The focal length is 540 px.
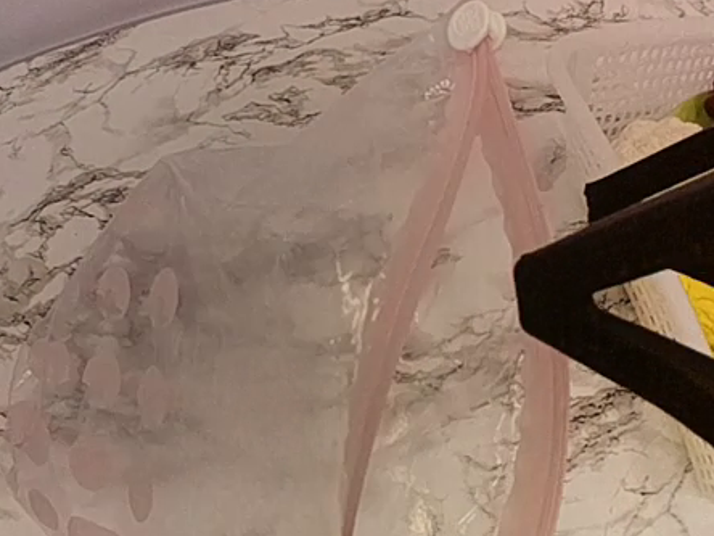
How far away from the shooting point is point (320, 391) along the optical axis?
0.325 meters

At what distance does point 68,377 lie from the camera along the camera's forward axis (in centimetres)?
34.1

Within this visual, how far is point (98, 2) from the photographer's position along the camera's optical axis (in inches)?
18.68

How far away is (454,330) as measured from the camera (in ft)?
1.131

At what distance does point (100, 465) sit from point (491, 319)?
277 millimetres

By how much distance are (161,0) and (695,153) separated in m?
0.535

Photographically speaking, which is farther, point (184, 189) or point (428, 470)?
point (184, 189)

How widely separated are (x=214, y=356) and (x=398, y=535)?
16.1cm

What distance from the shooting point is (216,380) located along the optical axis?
33.3 cm

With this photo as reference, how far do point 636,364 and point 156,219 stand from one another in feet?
1.201

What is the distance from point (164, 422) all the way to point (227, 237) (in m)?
0.135

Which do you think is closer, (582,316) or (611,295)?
(582,316)

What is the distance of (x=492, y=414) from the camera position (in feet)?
1.056

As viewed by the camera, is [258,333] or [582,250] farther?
[258,333]

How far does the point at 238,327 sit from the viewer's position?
1.139 ft

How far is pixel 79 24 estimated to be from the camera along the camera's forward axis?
0.489m

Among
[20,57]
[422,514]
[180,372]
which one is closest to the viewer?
[422,514]

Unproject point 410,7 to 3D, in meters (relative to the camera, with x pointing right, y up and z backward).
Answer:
(0.052, 0.248, -0.476)

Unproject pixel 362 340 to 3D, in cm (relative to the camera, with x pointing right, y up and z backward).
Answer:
(0.4, -4.5, -33.9)

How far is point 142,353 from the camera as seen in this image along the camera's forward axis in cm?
34.5

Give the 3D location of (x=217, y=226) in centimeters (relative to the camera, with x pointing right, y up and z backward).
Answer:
(-10.0, 3.0, -38.2)

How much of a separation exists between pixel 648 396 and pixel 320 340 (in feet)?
0.880

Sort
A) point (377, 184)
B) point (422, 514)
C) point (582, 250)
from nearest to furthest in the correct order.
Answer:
point (582, 250), point (422, 514), point (377, 184)
